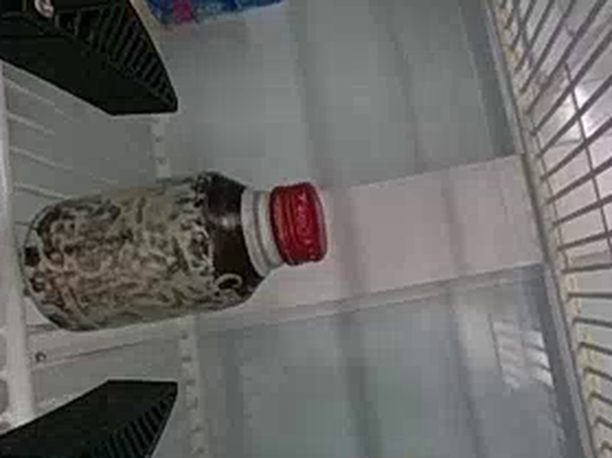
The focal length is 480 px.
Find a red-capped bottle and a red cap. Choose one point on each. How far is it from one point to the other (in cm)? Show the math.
Red-capped bottle: pixel (161, 250), depth: about 19.8 cm
Red cap: pixel (297, 218), depth: about 20.9 cm
Difference in the image plane: about 5.7 cm
Depth difference = 20.9 - 19.8 = 1.1 cm
Total distance = sqrt(difference in the image plane^2 + depth difference^2) = sqrt(5.7^2 + 1.1^2) = 5.8 cm
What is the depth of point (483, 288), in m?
0.370
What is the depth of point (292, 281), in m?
0.368
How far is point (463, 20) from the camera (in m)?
0.386
